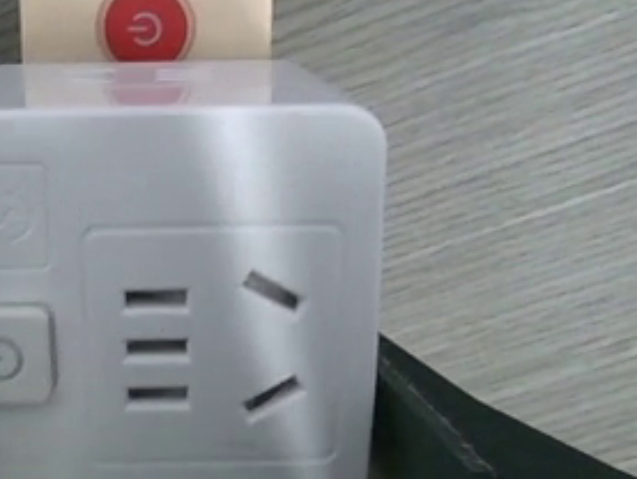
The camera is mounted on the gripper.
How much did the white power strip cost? I can't tell its price from the photo.
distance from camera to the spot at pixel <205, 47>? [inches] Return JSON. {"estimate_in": 6.3}
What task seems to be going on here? Unclear, perhaps approaching a power socket.
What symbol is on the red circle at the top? It has a pale power symbol, a broken ring with a short line.
